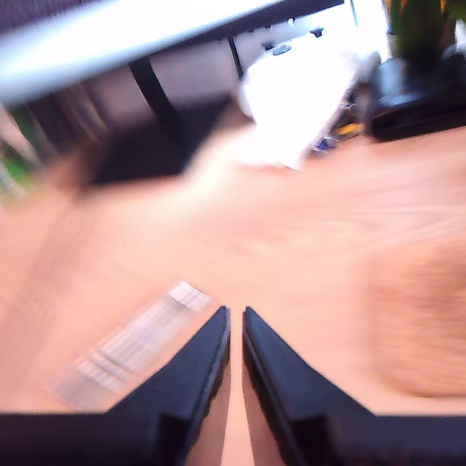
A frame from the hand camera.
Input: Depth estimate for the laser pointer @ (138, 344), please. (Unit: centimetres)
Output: 32.5
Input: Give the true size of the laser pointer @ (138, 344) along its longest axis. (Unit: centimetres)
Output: 11.7
